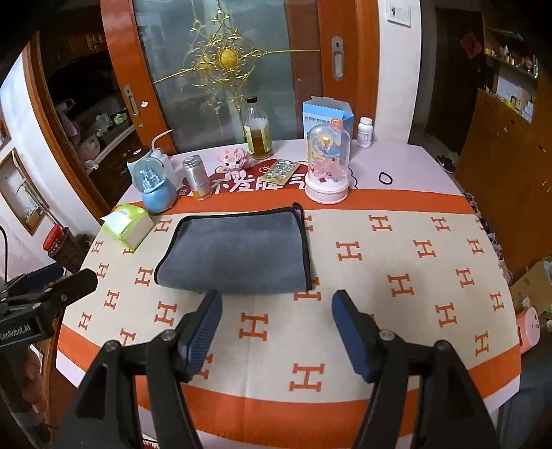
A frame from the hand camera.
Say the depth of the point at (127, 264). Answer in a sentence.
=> The z-distance from the camera to the point at (127, 264) is 421 millimeters.
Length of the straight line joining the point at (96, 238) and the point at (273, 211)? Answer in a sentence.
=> The actual distance between the point at (96, 238) and the point at (273, 211) is close to 582 millimeters.
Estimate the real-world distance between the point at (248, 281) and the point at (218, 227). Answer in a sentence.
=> The distance from the point at (248, 281) to the point at (218, 227) is 154 millimeters.
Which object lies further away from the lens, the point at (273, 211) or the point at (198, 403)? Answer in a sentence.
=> Given the point at (273, 211) and the point at (198, 403), the farther one from the lens is the point at (273, 211).
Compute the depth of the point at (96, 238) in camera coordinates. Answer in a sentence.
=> The point at (96, 238) has a depth from the camera of 500 millimeters.
